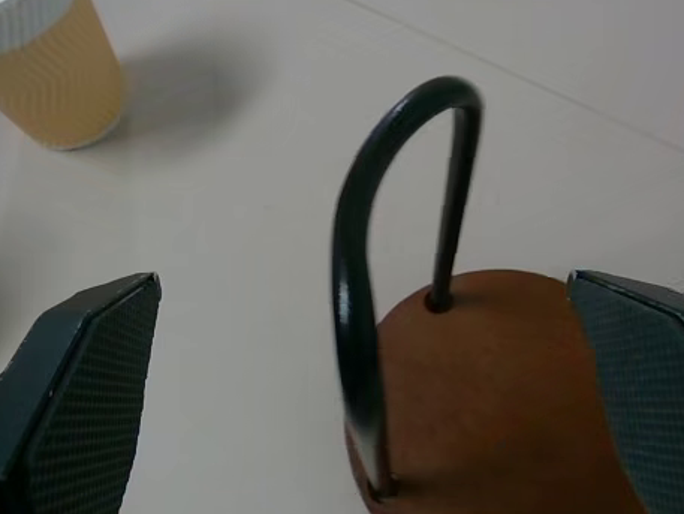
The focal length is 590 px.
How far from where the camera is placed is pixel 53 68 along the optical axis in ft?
0.750

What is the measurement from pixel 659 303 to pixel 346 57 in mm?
227

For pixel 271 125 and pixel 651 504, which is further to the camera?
pixel 271 125

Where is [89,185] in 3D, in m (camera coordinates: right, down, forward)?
(-0.114, -0.032, 0.259)

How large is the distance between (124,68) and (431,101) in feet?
0.798

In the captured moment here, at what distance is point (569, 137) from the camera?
0.253 m

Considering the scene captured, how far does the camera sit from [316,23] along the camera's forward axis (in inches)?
11.54

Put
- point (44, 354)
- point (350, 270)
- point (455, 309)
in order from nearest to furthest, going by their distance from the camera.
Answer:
1. point (44, 354)
2. point (350, 270)
3. point (455, 309)

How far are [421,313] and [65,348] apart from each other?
0.144m

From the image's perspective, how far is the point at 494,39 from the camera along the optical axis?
0.918 ft

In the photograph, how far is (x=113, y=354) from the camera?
78 millimetres

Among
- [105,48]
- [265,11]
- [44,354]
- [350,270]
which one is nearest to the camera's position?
[44,354]

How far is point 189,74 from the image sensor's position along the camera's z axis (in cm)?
28.4

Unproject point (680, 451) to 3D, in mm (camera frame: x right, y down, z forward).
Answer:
(42, 24, 78)

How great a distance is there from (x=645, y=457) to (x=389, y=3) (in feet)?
0.859

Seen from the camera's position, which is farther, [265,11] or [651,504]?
[265,11]

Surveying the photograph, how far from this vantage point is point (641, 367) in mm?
86

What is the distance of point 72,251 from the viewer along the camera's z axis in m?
0.244

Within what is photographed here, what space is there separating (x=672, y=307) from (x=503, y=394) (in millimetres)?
106

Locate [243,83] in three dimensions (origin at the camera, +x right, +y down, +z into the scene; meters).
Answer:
(-0.048, -0.084, 0.279)

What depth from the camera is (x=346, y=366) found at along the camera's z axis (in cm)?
9.2

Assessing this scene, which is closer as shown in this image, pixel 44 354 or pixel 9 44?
pixel 44 354

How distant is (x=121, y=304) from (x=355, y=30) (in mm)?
241
